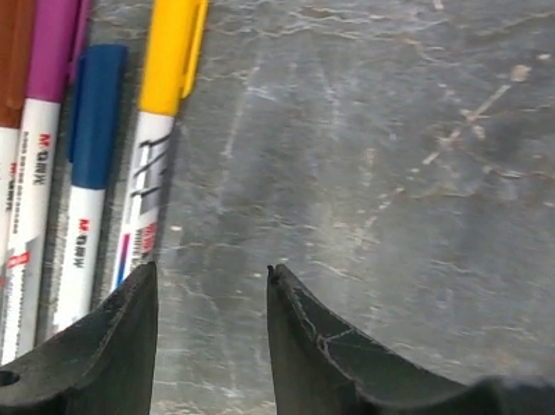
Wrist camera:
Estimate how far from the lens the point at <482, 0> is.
Maybe 6.4 inches.

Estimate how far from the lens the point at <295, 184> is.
Maybe 6.5 inches.

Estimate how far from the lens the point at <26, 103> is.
Maybe 5.8 inches.

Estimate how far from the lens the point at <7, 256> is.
Maybe 6.1 inches.

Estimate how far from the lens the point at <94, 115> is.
Maybe 5.9 inches.

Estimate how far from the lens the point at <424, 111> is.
Maybe 6.5 inches.

